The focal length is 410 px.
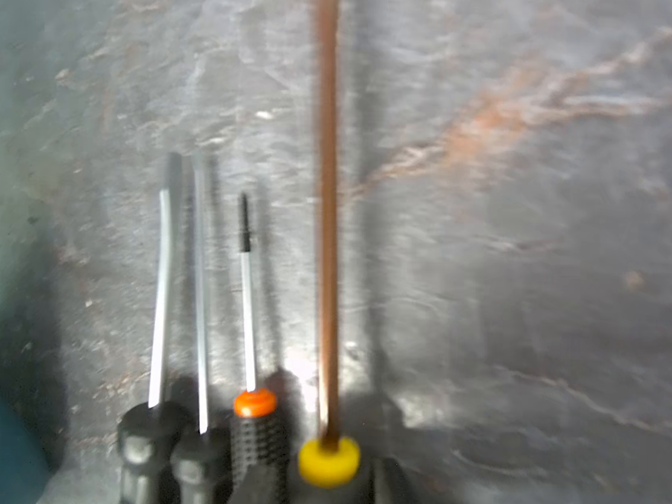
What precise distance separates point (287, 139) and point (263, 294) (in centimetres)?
3.9

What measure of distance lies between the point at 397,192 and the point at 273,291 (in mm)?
42

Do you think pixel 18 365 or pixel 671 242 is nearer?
pixel 671 242

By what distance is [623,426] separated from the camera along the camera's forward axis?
0.241 feet

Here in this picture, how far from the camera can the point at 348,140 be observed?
9.5 centimetres

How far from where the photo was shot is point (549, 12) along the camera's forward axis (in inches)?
2.95

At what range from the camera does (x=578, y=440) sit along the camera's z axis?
7.7 centimetres

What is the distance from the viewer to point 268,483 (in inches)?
3.37

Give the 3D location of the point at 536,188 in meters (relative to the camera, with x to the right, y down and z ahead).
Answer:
(0.037, -0.011, 0.078)

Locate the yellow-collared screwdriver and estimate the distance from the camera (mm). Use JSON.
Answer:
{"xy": [327, 460], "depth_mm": 83}

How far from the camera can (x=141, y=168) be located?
13.1cm

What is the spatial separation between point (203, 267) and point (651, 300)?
0.106 meters

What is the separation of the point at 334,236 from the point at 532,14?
0.182 ft

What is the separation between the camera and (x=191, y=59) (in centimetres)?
11.7

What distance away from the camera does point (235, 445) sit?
104 mm

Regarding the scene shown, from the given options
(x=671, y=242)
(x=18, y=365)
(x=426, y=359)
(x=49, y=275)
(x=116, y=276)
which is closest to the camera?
(x=671, y=242)

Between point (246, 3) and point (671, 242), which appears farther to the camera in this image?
point (246, 3)

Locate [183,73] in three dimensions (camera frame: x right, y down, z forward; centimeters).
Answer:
(-4.5, -4.9, 11.9)
